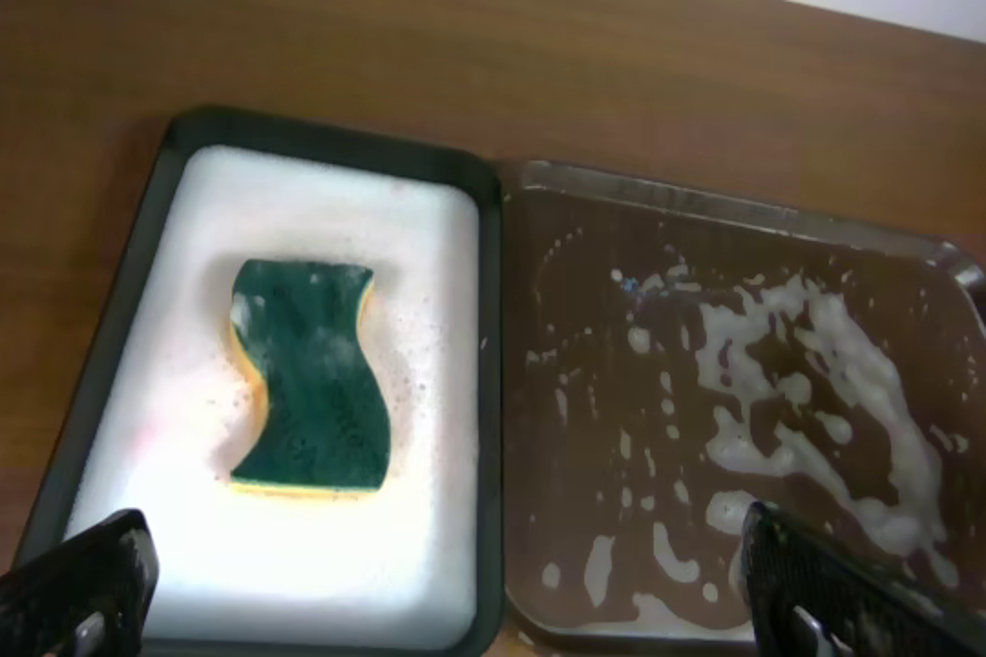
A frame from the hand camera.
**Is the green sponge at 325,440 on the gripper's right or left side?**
left

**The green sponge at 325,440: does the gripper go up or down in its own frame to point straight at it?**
down

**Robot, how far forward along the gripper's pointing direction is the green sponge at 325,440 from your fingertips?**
15 centimeters

